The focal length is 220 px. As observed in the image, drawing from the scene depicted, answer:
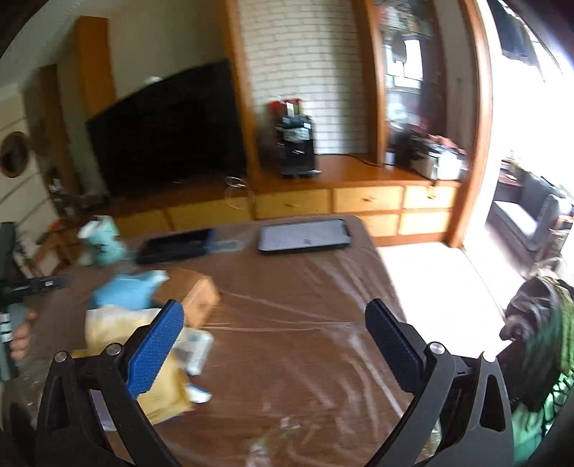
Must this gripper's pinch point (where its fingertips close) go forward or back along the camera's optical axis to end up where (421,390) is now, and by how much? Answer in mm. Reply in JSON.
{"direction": "back", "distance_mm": 83}

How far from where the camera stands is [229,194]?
1244mm

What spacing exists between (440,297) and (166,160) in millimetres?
1927

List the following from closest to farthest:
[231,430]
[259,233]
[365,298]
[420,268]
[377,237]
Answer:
[231,430]
[365,298]
[259,233]
[420,268]
[377,237]

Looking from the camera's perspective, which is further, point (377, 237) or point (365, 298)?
point (377, 237)

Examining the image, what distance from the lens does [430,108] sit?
105.2cm

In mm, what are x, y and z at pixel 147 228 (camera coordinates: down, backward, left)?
(-100, -1395, 919)

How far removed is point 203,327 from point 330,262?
7.52 inches

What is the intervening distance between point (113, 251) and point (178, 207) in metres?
0.966

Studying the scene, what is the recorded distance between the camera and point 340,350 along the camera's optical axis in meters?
0.202

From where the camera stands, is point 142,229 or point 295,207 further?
point 142,229

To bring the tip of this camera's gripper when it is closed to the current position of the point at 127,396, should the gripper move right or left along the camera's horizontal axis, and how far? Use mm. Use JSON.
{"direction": "left", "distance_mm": 44}

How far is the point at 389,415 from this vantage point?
0.135 m

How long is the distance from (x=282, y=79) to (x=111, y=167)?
4.677ft

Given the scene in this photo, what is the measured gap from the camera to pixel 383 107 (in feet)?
3.571

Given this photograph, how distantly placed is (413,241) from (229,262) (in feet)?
4.866

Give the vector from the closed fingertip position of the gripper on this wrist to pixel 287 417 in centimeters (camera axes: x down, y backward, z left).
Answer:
(12.2, -2.5, -0.9)

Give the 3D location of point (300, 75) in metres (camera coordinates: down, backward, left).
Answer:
(-1.164, -1.224, -0.172)

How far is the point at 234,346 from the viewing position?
222mm

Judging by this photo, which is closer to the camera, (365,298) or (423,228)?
(365,298)

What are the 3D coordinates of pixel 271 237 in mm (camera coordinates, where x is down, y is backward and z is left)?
(-8, -359, 7)

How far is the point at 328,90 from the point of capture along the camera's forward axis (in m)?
1.281

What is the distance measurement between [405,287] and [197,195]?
1.375 metres

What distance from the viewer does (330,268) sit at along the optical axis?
0.297m

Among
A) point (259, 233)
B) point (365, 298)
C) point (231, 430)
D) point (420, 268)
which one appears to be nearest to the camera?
point (231, 430)

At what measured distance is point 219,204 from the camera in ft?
4.118

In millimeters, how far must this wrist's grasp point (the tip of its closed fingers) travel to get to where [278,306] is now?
137
